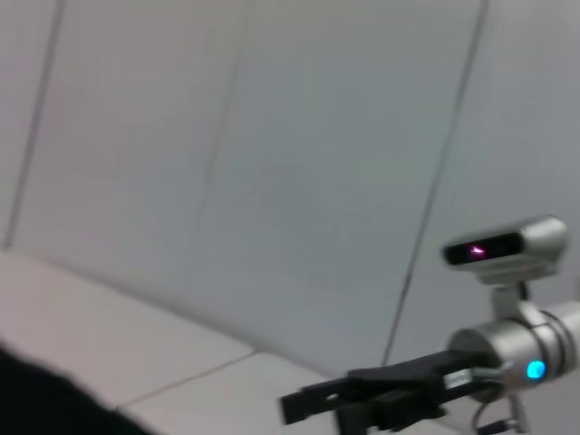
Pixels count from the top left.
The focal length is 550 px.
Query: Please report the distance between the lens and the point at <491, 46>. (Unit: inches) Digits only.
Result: 31.3
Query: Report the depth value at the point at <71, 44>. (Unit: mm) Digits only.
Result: 1036
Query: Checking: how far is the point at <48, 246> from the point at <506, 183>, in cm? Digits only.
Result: 81.7
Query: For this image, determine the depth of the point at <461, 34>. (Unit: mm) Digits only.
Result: 810
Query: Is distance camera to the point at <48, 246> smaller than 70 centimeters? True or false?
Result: false
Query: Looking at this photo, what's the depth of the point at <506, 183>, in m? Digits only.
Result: 0.784
